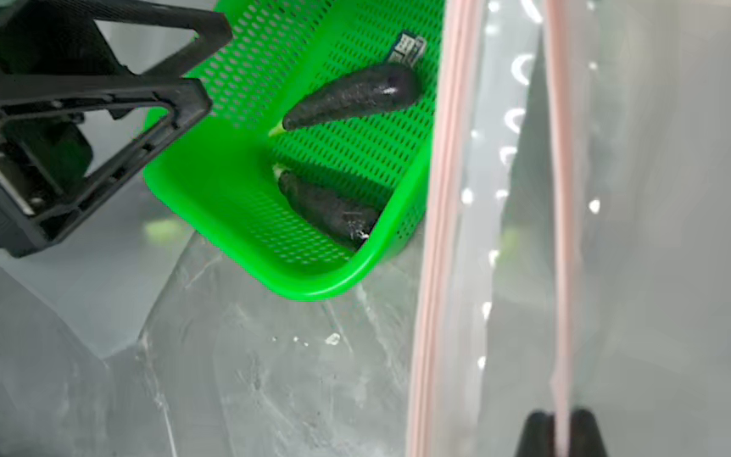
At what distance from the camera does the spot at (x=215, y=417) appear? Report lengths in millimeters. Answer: The depth is 593 mm.
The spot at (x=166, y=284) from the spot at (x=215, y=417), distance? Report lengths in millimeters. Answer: Straight line: 135 mm.
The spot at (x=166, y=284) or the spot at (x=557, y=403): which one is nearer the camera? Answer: Going with the spot at (x=557, y=403).
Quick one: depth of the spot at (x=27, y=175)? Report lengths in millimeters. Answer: About 269 mm.
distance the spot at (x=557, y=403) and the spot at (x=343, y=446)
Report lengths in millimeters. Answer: That's roughly 450 mm.
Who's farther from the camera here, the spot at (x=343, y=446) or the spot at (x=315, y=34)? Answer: My answer is the spot at (x=315, y=34).
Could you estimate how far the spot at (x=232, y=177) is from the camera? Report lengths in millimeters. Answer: Looks like 591 mm.
